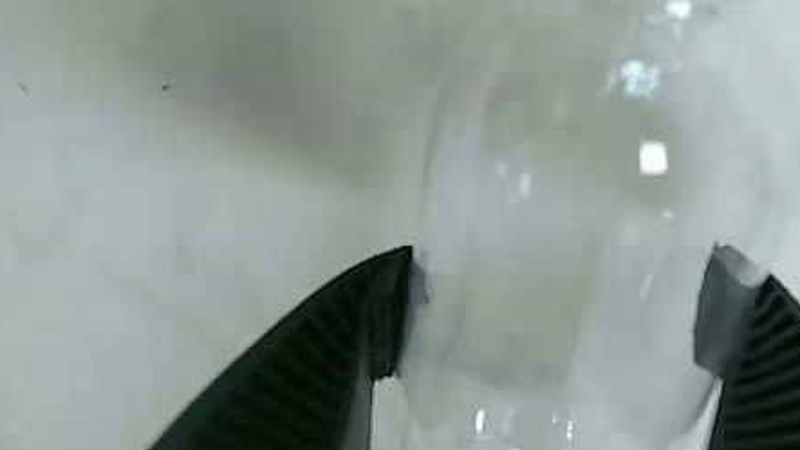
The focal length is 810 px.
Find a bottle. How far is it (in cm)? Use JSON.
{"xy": [613, 159], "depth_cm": 12.4}
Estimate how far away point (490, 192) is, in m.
0.13
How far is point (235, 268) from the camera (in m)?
0.15
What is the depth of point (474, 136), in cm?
12.5
